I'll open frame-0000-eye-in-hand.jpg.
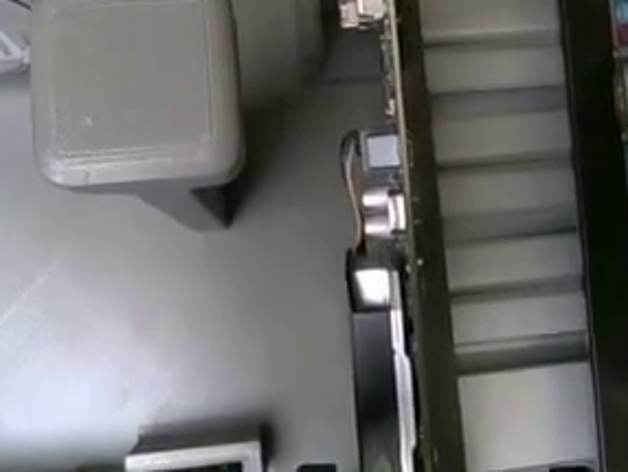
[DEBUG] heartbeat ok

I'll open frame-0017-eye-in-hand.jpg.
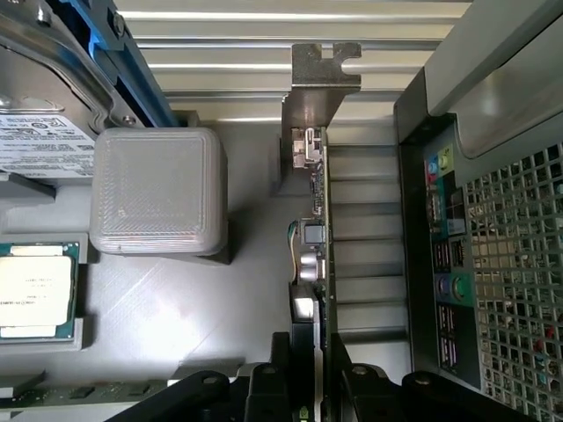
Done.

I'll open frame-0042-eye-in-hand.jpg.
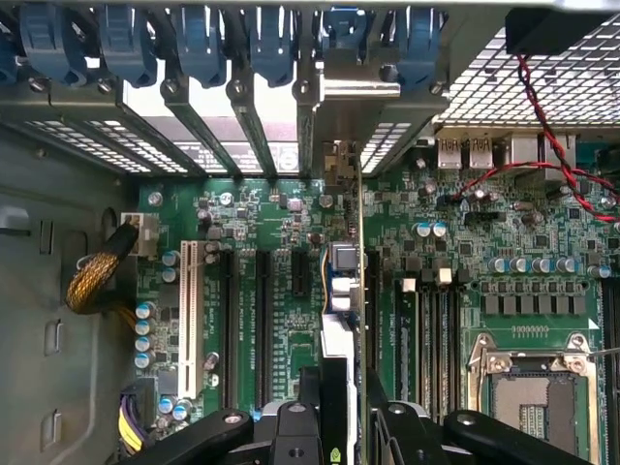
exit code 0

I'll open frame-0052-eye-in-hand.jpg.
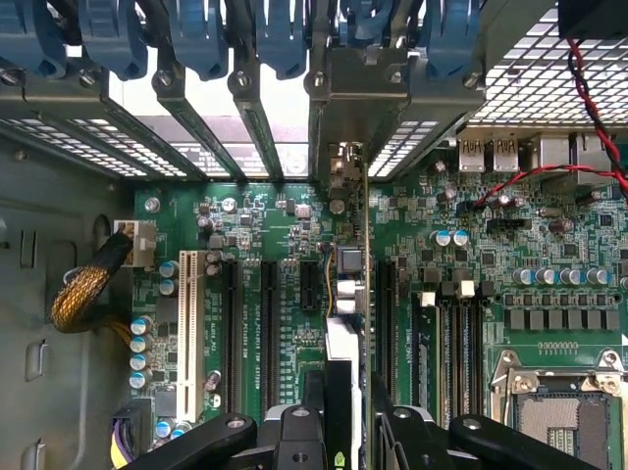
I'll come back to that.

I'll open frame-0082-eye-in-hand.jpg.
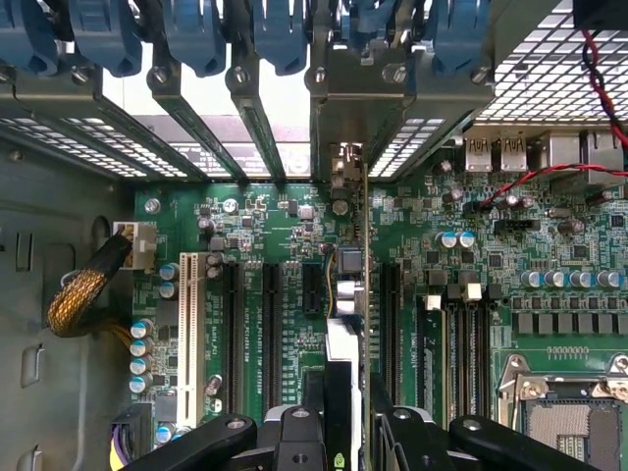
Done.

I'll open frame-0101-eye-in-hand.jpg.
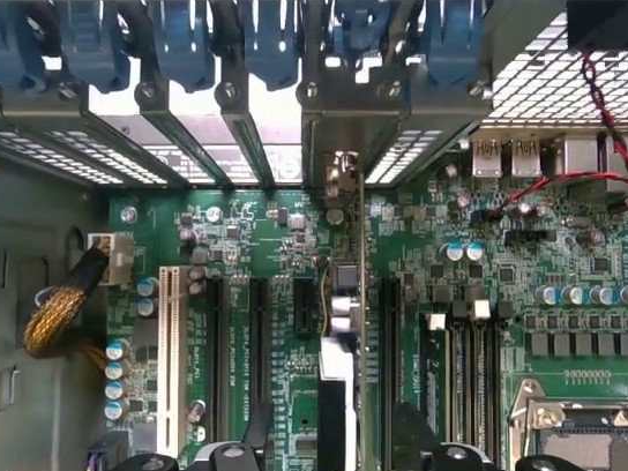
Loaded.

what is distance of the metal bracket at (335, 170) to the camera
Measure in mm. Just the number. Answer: 173
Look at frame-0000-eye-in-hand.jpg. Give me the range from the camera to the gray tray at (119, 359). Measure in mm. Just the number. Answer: 259
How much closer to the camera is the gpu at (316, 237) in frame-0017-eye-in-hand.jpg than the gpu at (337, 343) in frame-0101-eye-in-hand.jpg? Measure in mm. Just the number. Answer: 25
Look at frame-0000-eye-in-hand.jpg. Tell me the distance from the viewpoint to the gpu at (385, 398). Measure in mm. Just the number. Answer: 183
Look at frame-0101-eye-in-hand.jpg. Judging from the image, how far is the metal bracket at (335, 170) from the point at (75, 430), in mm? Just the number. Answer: 162
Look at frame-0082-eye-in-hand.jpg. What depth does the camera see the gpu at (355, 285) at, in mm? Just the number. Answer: 149
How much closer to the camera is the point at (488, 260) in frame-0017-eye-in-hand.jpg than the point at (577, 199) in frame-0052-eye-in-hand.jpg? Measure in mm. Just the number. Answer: 57
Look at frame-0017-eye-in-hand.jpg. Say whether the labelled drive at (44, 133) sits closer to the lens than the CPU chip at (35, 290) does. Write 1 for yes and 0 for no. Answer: 1
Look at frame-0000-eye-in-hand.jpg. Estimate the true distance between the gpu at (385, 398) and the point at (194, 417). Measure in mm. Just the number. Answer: 92
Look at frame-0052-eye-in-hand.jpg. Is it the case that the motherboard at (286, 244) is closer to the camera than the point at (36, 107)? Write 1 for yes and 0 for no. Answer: 0
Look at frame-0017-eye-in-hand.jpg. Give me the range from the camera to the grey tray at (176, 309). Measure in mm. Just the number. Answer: 205
